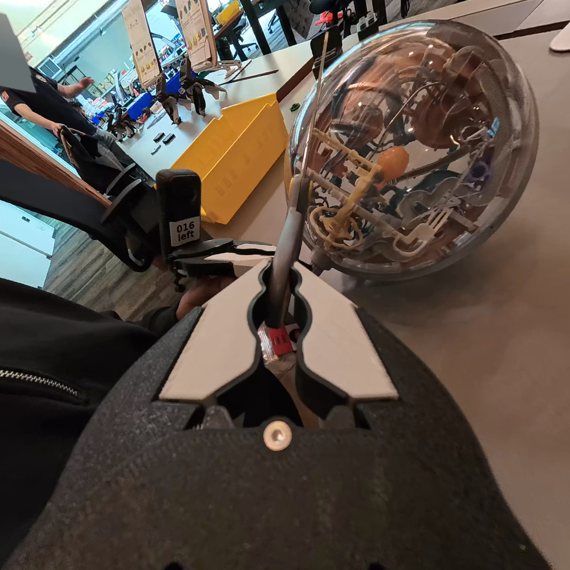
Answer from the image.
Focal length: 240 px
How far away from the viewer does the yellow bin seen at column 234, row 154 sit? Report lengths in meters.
0.47m.
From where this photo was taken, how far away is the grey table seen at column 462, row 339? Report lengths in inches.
9in.
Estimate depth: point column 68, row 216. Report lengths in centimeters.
96cm.
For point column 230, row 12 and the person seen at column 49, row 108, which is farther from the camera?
Point column 230, row 12.
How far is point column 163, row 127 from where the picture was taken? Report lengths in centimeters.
137cm.
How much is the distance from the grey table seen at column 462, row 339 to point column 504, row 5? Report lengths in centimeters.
67cm.
